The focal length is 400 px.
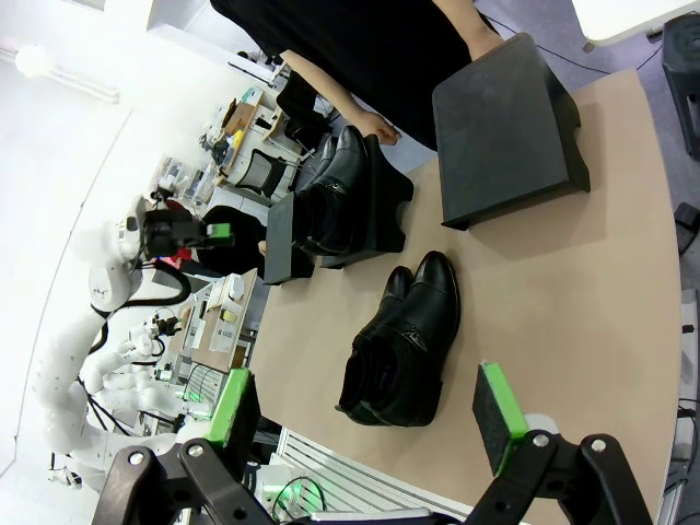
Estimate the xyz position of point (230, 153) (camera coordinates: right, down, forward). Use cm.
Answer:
(-157.2, -151.2, 478.4)

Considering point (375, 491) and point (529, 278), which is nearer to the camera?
point (529, 278)

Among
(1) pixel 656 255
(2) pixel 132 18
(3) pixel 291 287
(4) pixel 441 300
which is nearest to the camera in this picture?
(1) pixel 656 255

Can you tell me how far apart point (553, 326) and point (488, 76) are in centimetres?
36.4

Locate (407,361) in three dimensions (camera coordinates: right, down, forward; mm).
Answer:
(74, 121, 514)

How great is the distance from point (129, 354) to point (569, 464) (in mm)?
2318

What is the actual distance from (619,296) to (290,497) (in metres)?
0.983

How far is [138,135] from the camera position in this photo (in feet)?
17.735

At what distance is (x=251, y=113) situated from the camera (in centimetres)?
492.6

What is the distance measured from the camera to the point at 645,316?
32.7 cm

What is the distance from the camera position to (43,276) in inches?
159.13

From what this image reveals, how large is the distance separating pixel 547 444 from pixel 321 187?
0.696m

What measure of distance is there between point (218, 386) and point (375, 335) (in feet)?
6.099

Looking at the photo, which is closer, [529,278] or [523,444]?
[523,444]

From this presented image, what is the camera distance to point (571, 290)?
1.375 feet

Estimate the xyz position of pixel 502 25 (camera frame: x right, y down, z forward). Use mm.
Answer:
(1004, -1633, 2141)

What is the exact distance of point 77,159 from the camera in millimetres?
4648

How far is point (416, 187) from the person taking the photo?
0.786m

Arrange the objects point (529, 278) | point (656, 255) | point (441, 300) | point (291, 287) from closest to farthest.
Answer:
point (656, 255)
point (529, 278)
point (441, 300)
point (291, 287)

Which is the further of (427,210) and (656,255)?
(427,210)

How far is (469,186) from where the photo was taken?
533 mm

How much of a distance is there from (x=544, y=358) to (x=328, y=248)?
0.439 meters

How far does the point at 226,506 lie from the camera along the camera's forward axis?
0.249 ft
